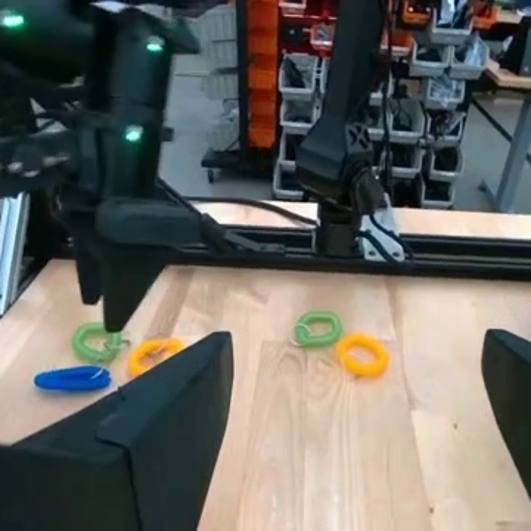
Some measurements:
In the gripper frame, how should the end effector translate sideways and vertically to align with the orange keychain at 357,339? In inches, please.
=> Aligning the claw with the orange keychain at 357,339 in gripper coordinates takes 1.5 in right and 7.3 in down.
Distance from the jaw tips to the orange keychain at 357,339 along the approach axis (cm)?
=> Ignoring sideways offset, the orange keychain at 357,339 is ahead of the fingertips along the gripper's pointing direction by 33.7 cm.
